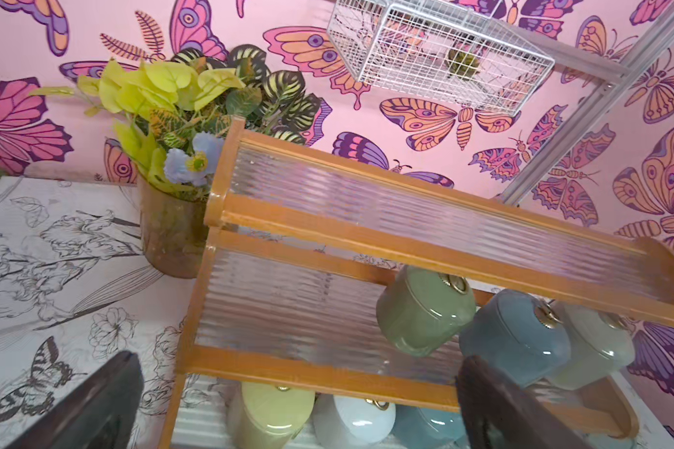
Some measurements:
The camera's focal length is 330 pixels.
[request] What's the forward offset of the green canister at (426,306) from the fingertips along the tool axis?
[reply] 161mm.
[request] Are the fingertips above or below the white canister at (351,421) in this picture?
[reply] Above.
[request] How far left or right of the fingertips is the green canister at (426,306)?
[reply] 115mm to the right.
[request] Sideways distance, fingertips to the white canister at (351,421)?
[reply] 52mm to the right.
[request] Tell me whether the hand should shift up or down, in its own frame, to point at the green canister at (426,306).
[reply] Down.
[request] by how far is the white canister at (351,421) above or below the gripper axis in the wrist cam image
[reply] 275mm down.
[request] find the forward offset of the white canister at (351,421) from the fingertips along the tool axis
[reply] 140mm.
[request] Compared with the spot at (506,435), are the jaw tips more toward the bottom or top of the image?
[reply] Top.
